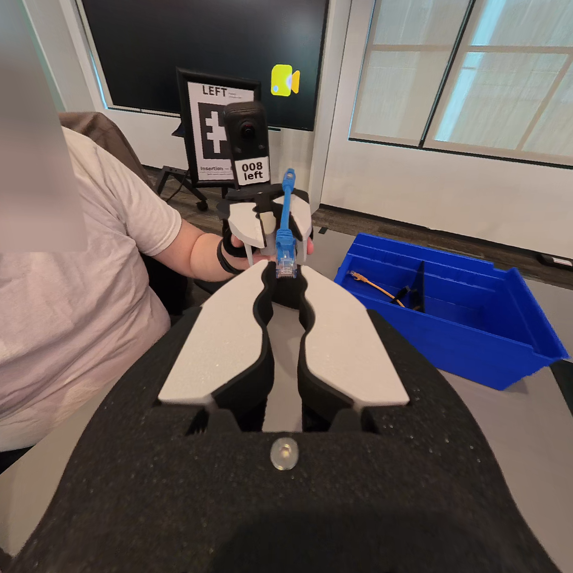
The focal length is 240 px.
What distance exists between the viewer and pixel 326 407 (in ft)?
0.227

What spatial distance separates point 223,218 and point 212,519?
218 mm

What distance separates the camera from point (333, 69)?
2093 mm

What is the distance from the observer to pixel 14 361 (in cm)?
29.1

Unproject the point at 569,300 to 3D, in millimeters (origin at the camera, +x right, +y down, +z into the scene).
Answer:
(626, 32, 532)

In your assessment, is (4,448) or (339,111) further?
(339,111)

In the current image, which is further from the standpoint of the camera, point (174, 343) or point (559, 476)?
point (559, 476)

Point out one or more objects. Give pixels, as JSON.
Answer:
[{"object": "blue bin", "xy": [465, 325]}, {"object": "orange cord", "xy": [375, 285]}]

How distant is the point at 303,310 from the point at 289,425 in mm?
252

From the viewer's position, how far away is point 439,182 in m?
2.360

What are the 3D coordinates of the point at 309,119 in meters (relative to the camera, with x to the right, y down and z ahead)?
(0.136, -0.986, 1.418)

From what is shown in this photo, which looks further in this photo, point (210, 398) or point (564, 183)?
point (564, 183)

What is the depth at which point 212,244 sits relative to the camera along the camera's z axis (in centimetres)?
47.4

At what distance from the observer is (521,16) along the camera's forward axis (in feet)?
5.656

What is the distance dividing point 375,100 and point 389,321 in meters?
2.750

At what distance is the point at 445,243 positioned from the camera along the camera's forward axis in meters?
2.432

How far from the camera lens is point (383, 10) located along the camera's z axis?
198.3 centimetres

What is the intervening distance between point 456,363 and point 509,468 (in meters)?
0.122
